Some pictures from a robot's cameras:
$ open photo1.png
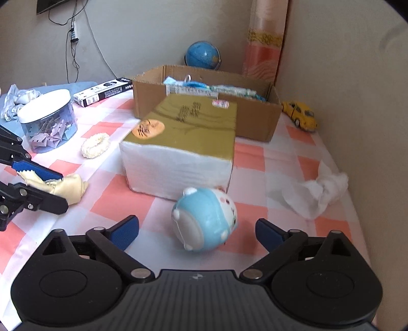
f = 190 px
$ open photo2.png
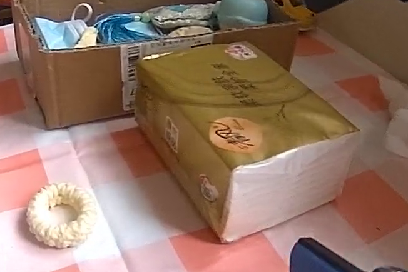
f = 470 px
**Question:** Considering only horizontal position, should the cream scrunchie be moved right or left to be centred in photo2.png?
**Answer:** right

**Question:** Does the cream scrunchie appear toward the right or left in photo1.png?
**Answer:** left

